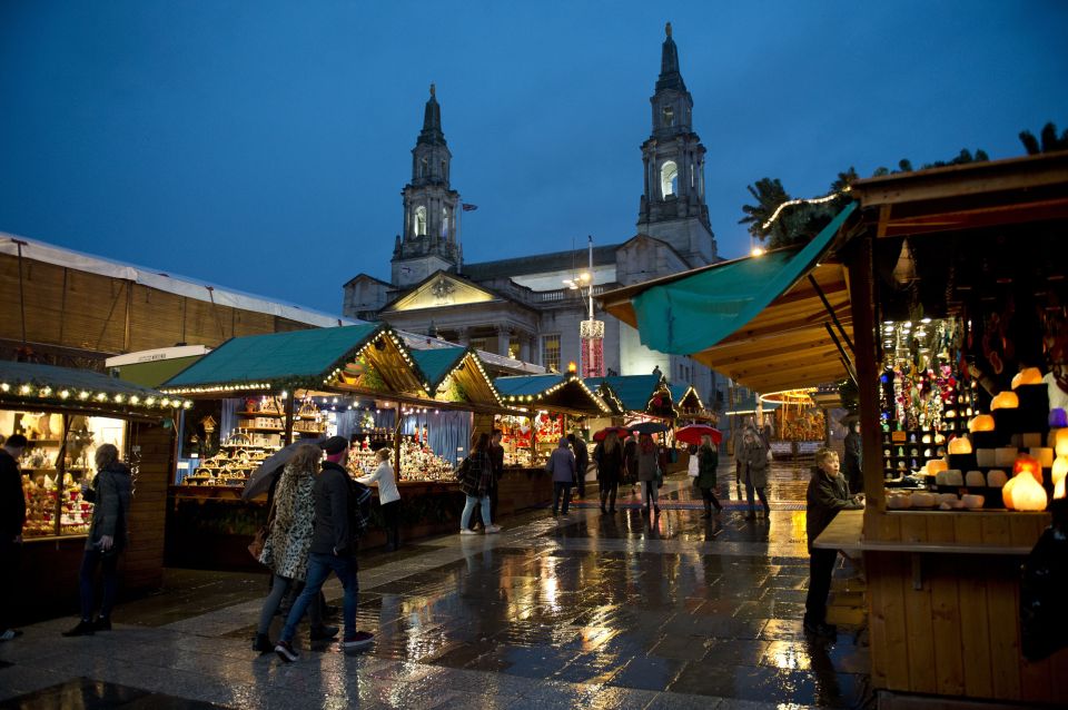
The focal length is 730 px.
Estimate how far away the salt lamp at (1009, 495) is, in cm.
423.4
